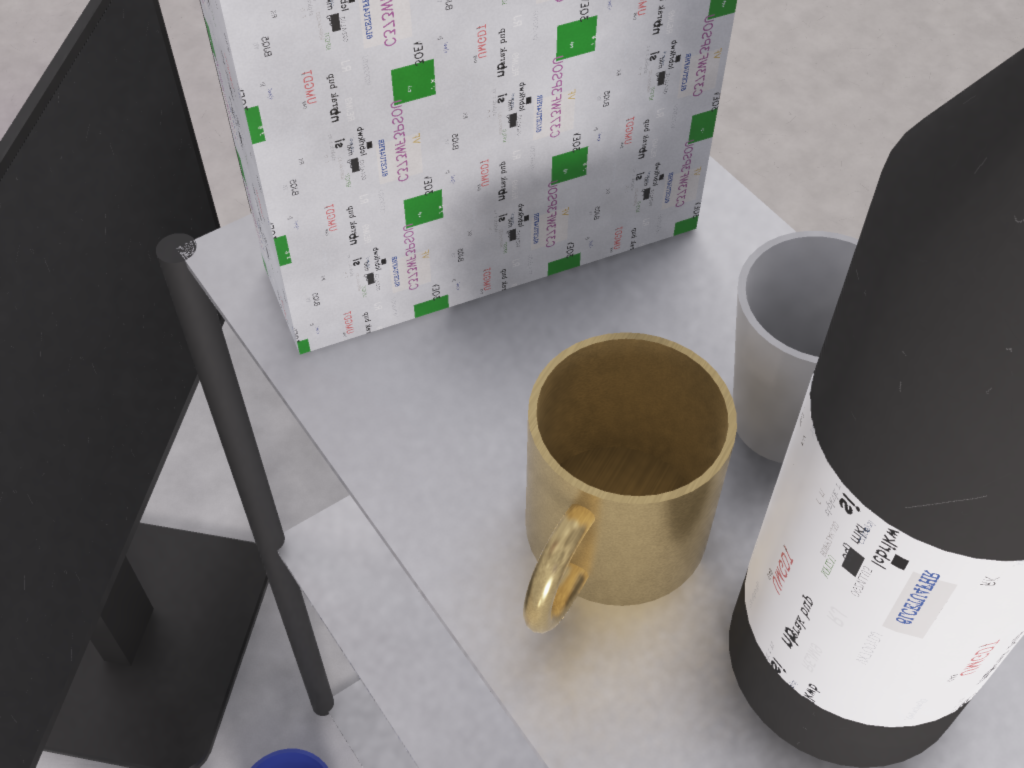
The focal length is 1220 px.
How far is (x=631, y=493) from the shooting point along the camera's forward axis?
0.497m

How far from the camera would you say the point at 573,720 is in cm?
44.4

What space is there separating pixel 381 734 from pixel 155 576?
259mm

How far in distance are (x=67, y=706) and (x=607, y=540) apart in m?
0.761

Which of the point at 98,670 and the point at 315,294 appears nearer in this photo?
the point at 315,294

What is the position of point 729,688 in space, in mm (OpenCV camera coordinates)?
(81, 113, 452)

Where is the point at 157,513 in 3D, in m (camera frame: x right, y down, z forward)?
(-0.337, 0.123, 1.157)

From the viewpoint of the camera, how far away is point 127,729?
102.2 centimetres

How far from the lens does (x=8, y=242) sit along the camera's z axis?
2.415ft

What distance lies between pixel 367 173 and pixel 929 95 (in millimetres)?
2546

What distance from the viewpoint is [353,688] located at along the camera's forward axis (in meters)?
1.049

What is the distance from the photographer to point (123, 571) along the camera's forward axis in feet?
3.308

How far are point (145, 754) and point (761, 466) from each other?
0.701 m

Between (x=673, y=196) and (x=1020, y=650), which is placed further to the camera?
(x=673, y=196)

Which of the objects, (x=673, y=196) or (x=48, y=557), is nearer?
(x=673, y=196)

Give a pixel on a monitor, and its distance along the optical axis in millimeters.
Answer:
(105, 418), 907 millimeters

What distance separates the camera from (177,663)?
3.468 feet

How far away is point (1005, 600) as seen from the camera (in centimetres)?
32.8
